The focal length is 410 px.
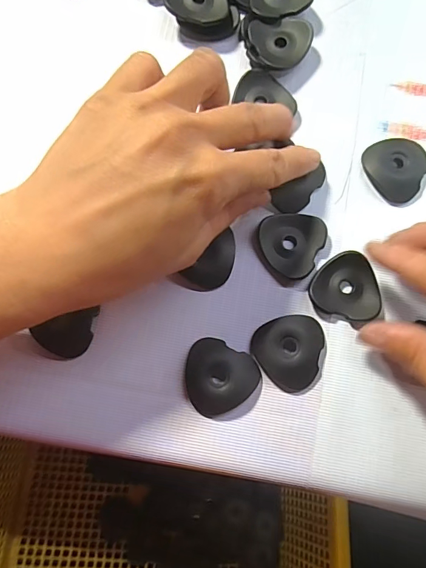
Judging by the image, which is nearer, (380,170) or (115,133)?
(115,133)

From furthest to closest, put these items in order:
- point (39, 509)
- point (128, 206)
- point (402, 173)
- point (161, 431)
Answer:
point (39, 509), point (402, 173), point (161, 431), point (128, 206)

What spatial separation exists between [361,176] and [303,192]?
35 mm

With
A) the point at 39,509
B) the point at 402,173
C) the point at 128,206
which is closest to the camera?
the point at 128,206

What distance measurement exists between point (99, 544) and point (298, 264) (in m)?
0.34

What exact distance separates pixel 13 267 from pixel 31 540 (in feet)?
1.13

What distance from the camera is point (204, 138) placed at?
0.16m

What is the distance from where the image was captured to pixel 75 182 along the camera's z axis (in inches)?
5.79

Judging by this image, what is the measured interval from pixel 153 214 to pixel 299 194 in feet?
0.33

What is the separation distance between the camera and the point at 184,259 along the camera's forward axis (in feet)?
0.58

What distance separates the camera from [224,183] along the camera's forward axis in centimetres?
15.6

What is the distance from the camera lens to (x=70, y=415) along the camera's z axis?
0.654 ft

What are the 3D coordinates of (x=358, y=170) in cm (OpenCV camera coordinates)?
(8.0, -6.2, 22.6)

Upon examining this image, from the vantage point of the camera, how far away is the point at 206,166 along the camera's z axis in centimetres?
15.0

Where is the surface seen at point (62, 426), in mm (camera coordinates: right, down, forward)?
(-73, 69, 199)

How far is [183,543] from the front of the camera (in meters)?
0.39

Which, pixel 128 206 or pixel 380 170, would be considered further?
pixel 380 170

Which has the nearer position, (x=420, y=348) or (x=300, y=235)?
(x=420, y=348)

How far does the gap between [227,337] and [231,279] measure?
30mm

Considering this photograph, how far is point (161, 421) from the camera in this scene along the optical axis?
0.651 feet

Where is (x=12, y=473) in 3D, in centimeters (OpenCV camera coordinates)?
(-18.4, 17.3, 37.7)

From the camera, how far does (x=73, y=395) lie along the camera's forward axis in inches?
7.89

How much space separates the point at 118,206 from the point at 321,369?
127 mm
